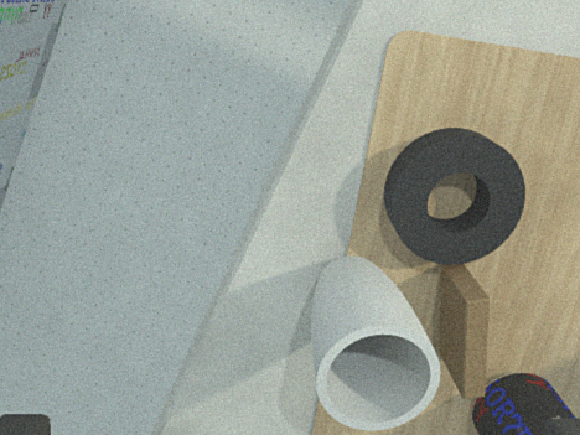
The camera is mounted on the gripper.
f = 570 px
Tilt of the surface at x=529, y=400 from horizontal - 90°
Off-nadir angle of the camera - 21°
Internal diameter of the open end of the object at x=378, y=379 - 4 centimetres
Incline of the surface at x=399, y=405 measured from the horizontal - 90°
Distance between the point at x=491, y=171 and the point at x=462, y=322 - 8 centimetres
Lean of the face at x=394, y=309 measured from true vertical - 1°
